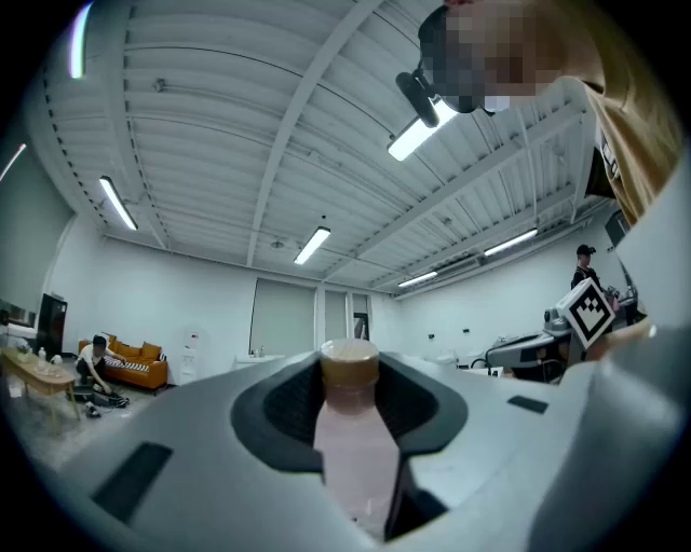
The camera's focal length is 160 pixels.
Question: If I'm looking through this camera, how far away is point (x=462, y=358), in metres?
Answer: Around 3.638 m

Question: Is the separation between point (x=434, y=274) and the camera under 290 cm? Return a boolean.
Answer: False

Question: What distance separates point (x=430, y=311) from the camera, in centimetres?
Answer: Around 475.9 cm

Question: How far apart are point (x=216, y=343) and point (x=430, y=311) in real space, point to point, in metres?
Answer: Around 5.620 m

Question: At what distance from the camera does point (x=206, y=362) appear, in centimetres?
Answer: Around 226.5 cm

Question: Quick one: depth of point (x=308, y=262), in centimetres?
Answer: Around 364.3 cm

